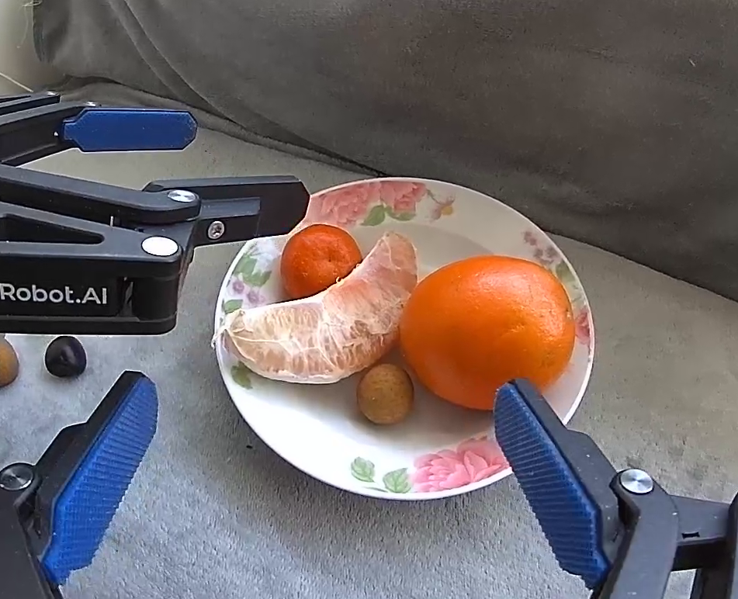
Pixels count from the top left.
| distance camera to point (702, 221) | 9.2 inches |
| lens-to-point (632, 416) distance | 8.4 inches |
| point (474, 135) depth from viewpoint | 10.7 inches |
| measured depth of point (494, 495) | 7.6 inches |
